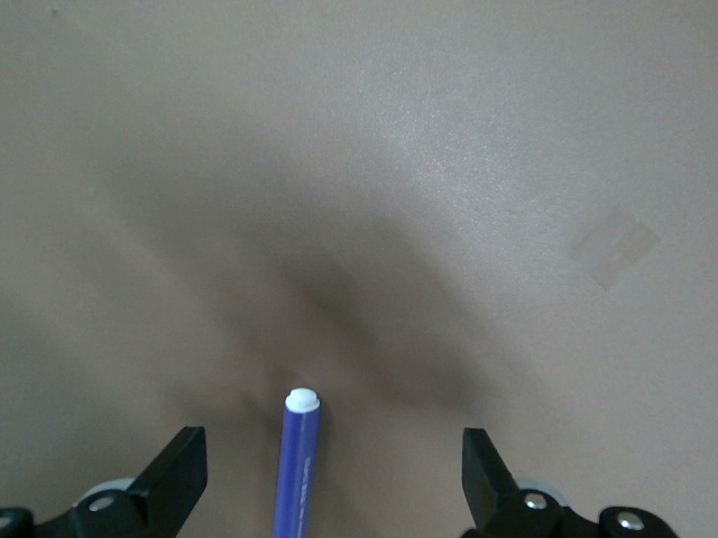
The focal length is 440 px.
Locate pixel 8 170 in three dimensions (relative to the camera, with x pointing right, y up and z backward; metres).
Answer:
(-0.157, 0.046, -0.191)

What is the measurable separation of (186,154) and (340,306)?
0.092 meters

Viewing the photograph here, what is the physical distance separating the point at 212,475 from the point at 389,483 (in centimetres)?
8.5

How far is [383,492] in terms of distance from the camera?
20.0 cm

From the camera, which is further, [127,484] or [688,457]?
[127,484]

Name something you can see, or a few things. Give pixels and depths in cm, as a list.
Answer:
- pen (298,465): 19.1 cm

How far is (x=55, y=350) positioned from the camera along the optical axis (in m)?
0.203

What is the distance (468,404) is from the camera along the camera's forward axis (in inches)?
7.46

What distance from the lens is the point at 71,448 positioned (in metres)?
0.211

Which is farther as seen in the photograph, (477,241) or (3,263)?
(3,263)

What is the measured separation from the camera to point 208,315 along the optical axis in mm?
193

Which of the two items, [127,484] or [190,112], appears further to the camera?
[127,484]

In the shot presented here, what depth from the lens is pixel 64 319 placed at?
200mm

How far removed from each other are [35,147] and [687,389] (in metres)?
0.297

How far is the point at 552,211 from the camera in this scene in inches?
6.83

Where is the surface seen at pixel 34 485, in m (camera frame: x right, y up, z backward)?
(-0.164, -0.106, -0.216)

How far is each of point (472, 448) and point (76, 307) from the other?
182 mm

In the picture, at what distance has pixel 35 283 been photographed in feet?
0.651
